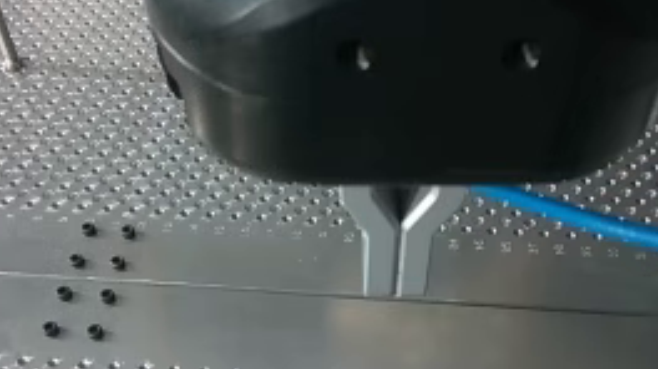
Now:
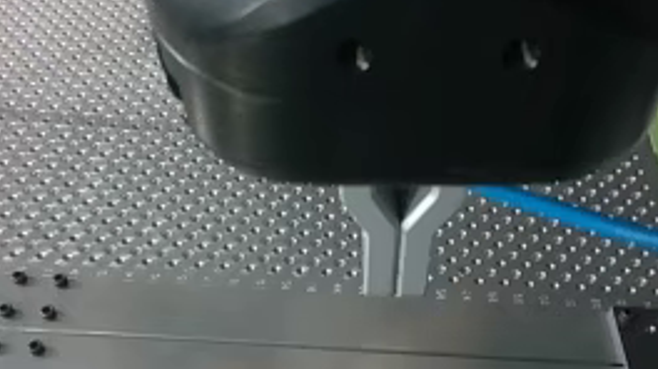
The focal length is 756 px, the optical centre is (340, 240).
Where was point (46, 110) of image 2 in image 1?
[107, 67]
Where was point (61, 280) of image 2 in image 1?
[128, 232]
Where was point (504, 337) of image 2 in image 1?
[571, 290]
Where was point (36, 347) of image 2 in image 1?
[107, 296]
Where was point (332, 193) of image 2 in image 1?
hidden
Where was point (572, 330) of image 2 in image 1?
[641, 282]
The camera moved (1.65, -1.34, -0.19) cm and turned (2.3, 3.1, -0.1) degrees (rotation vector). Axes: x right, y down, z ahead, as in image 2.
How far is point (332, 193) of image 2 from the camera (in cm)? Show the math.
In image 1: hidden, so can't triangulate
Estimated depth ≈ 65.0 cm
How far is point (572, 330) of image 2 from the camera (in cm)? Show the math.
In image 1: (641, 282)
Lens distortion: small
Without the rotation = (641, 282) rotated by (-2.3, -3.1, 0.1) degrees = (595, 312)
Disparity in x = 595 − 572 = 23 px
Pixels from centre = 595 − 340 = 255 px
Depth = (focal length × move right − pixels from centre × move ahead) / disparity = (756 × 1.65 − 255 × (-0.19)) / 23 = (1247.4 − (-48.45)) / 23 = 1295.85 / 23 = 56.3 cm
